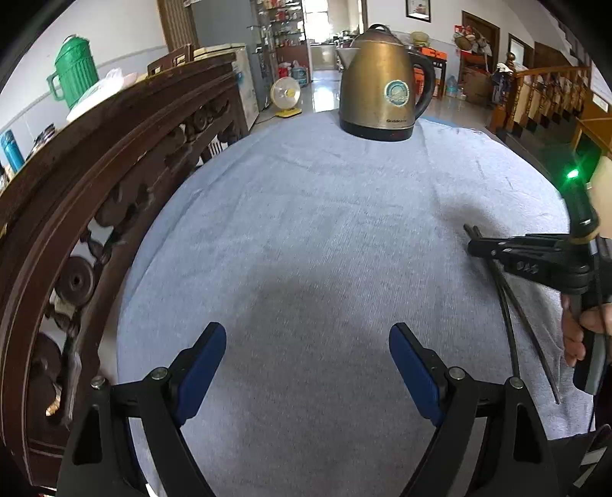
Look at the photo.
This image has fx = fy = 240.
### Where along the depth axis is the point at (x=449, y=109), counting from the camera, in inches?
I'd say 87.5 inches.

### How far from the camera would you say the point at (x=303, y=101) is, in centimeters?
About 231.7 centimeters.

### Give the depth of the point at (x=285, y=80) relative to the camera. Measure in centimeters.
Roughly 171.0 centimeters from the viewpoint.

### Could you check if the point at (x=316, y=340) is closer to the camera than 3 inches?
No

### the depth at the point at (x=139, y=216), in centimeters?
Approximately 27.4 centimeters.

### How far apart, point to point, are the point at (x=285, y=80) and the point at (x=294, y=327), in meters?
Just about 2.337 meters.

